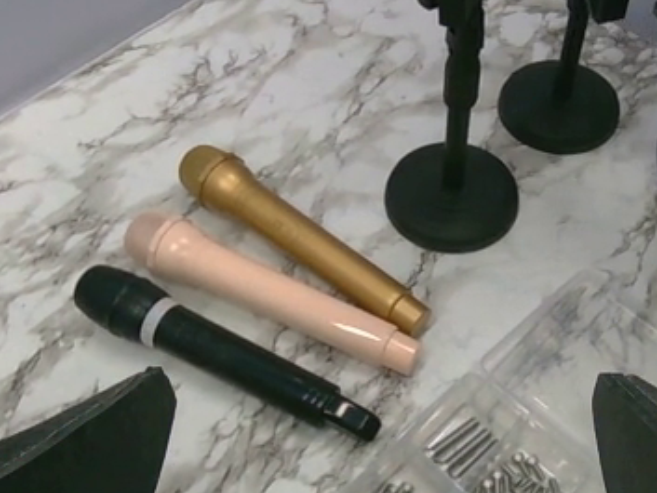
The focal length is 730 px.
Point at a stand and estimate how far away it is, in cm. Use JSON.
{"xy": [453, 199], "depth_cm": 58.4}
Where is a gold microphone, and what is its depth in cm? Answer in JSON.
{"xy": [216, 177], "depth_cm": 56.2}
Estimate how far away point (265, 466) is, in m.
0.480
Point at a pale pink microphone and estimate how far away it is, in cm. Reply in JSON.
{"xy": [162, 242], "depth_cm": 52.7}
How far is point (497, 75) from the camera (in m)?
0.695
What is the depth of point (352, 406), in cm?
47.9
